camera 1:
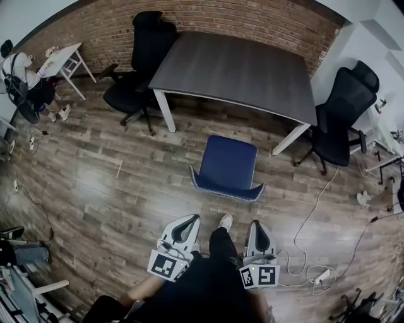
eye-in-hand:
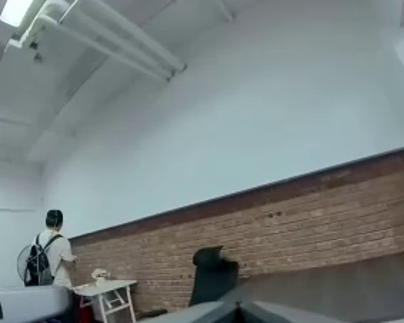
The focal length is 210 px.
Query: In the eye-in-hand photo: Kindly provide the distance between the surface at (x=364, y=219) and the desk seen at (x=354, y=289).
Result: 0.59 meters.
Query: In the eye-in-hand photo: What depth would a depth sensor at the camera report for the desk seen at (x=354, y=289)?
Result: 0.71 meters.
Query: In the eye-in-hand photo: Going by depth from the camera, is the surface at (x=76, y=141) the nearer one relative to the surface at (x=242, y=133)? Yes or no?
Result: No.
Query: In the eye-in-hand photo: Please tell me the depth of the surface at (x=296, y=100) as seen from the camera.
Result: 1.42 meters.
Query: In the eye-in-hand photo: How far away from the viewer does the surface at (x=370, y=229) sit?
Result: 1.09 meters.
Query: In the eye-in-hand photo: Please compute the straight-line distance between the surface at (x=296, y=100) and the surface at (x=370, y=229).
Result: 1.02 meters.
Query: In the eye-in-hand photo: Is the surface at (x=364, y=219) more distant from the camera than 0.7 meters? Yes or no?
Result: Yes.
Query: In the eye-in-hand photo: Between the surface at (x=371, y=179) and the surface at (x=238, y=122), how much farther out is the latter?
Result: 0.51 meters.
